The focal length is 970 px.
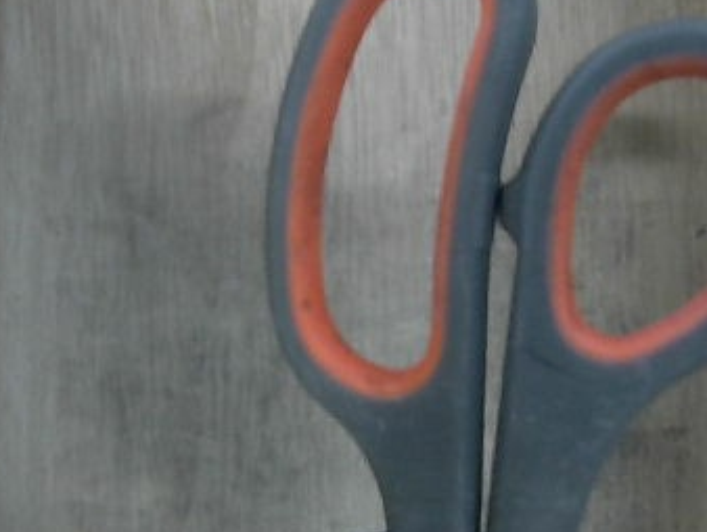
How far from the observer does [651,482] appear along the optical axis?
200 millimetres

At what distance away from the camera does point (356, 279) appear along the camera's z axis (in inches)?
7.84

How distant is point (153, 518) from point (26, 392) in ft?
0.12

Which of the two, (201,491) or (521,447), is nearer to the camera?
(521,447)

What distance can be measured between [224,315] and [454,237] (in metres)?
0.08

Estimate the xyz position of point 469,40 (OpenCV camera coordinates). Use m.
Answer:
(0.023, -0.045, 0.192)

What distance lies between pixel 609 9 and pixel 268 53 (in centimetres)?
6.8

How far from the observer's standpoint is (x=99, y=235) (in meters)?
0.20

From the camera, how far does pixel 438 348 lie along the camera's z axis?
14.2 centimetres

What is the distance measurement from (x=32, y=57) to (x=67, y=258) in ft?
0.14

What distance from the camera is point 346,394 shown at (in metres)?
0.14

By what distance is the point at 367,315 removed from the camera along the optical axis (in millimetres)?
200

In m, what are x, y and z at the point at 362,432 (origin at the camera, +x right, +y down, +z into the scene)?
(0.001, 0.025, 0.146)

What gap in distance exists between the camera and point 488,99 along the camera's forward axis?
138 mm

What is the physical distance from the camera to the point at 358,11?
14.5 centimetres

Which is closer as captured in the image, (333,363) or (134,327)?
(333,363)

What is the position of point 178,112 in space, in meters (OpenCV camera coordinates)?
(-0.035, -0.031, 0.198)

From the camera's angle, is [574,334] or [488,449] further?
[488,449]

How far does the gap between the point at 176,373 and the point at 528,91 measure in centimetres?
9.2

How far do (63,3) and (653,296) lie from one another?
0.13 metres

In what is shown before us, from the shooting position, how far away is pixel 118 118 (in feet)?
0.65
